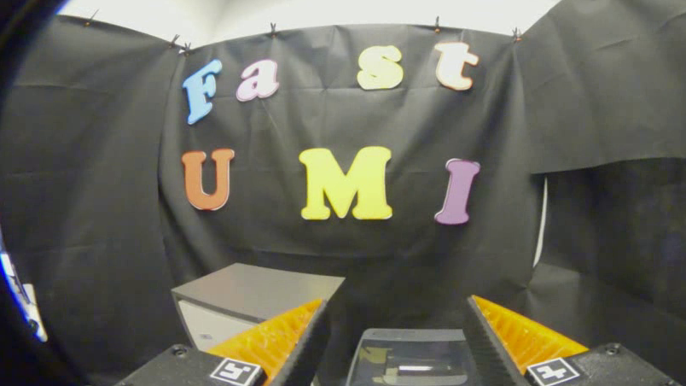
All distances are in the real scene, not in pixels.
point-to-point distance pixel (367, 40)–pixel (351, 266): 105.4 centimeters
depth at pixel (468, 220): 98.4 centimeters
pixel (330, 128) → pixel (390, 190) length: 34.9 centimeters
pixel (369, 219) camera range: 102.0 centimeters
